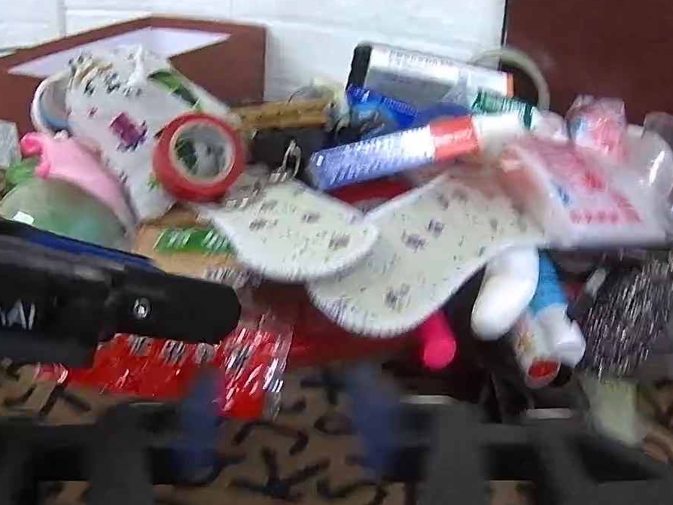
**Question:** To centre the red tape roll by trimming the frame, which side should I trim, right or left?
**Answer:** Right.

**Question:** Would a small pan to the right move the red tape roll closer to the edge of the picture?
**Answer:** Yes.

